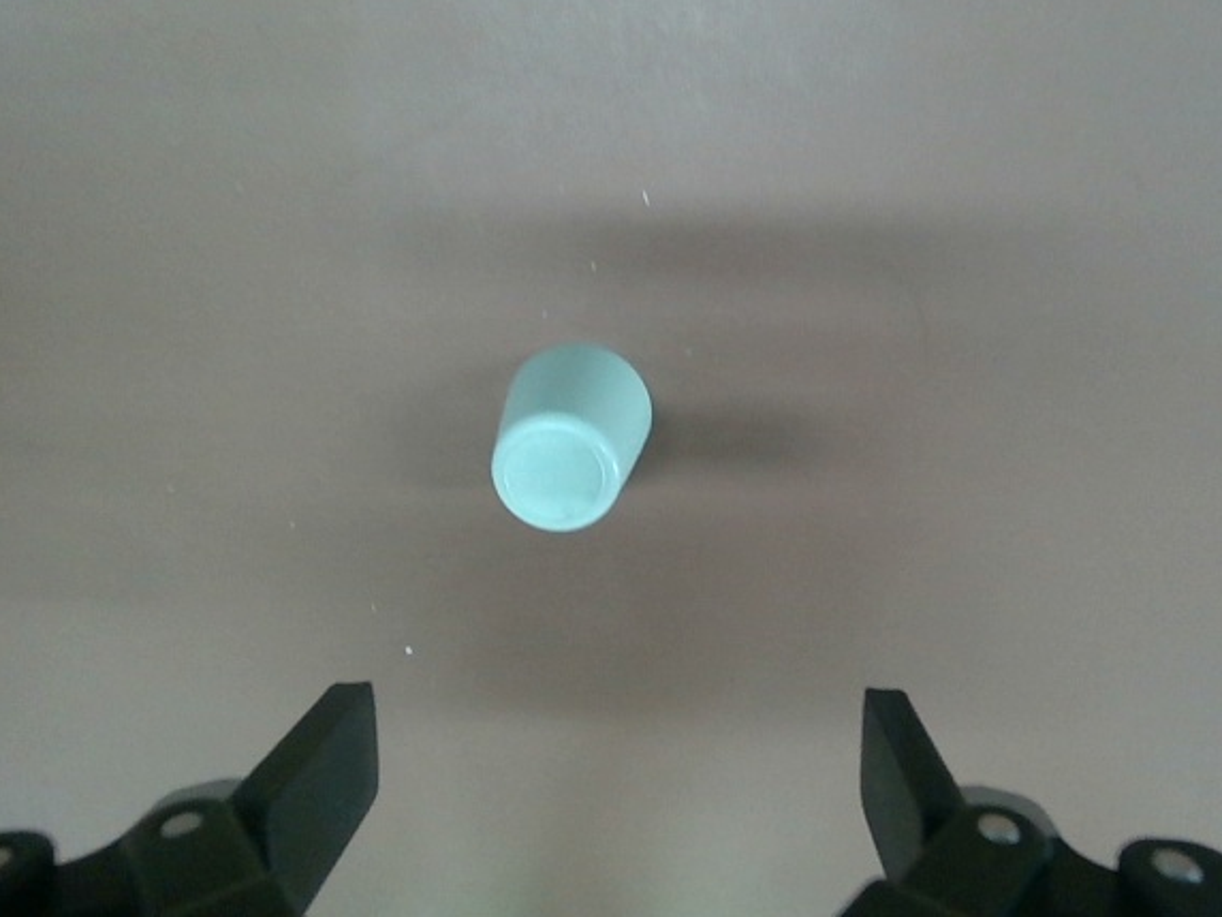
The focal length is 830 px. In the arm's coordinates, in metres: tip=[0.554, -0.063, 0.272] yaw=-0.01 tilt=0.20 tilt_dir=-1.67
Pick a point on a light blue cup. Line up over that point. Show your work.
Light blue cup: at (575, 426)
Where the gripper would land: (665, 356)
Error right in the image: about -0.036 m
Error up in the image: about -0.009 m
Image right, in the arm's axes = (cos(yaw), sin(yaw)) = (cos(-0.01), sin(-0.01)) = (1.000, -0.010)
Image up, in the arm's axes = (-sin(yaw), cos(yaw)) = (0.010, 1.000)
Move = error right * image right + error up * image up = -0.036 * (1.000, -0.010) + (-0.009) * (0.010, 1.000) = (-0.036, -0.009) m
Goal = tip + move = (0.554, -0.063) + (-0.036, -0.009) = (0.518, -0.072) m
Length of the move = sqrt((-0.036)^2 + (-0.009)^2) = 0.037 m
Lined up already (within 0.02 m)? 0.037 >= 0.02, so no
